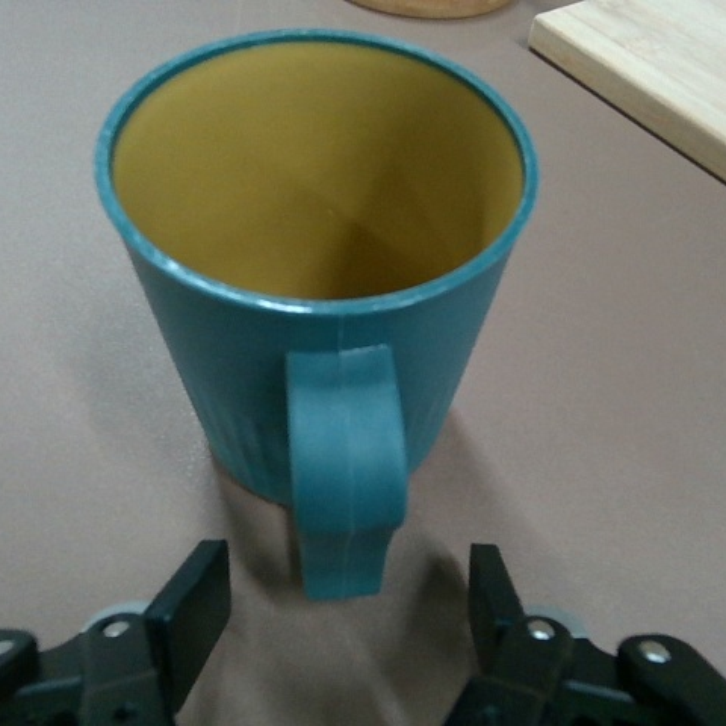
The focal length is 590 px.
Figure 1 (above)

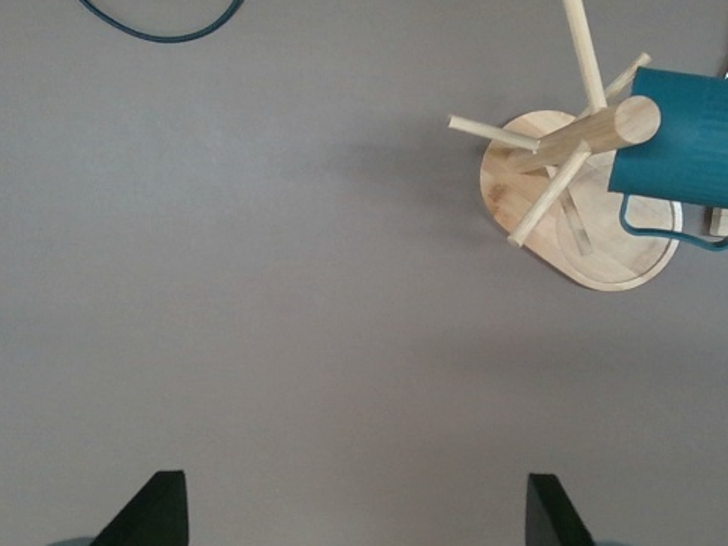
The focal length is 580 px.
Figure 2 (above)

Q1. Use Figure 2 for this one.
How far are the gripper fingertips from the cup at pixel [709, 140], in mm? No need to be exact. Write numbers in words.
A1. Three hundred millimetres.

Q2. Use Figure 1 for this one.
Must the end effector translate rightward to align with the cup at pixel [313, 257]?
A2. No.

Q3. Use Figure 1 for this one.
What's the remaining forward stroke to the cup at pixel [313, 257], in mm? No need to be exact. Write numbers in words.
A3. Twenty-four millimetres.

